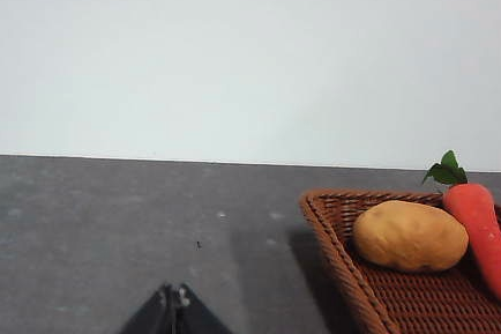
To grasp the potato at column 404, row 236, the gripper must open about 6 cm.
